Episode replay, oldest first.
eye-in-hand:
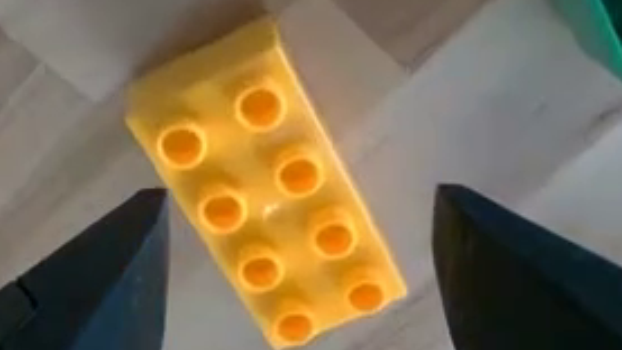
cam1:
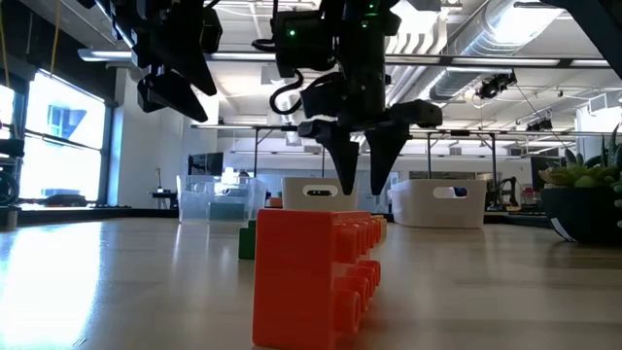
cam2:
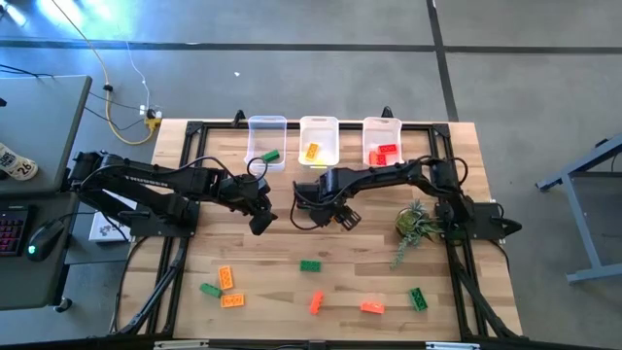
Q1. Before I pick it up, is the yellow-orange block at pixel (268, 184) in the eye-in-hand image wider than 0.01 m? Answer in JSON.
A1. {"result": true}

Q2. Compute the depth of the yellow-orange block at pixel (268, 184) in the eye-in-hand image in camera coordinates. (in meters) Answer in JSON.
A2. {"result_m": 0.143}

